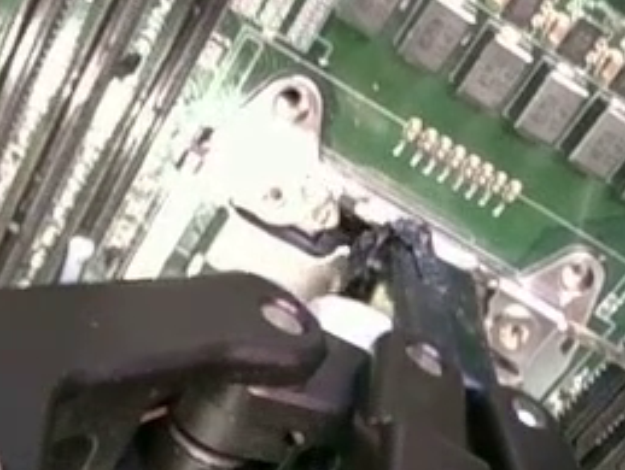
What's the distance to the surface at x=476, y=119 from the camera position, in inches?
6.1 inches
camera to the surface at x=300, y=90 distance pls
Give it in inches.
6.0 inches
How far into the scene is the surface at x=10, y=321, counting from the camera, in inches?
3.6 inches
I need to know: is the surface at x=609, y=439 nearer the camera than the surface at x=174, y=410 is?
nope
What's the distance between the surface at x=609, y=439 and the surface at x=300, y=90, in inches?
3.4 inches
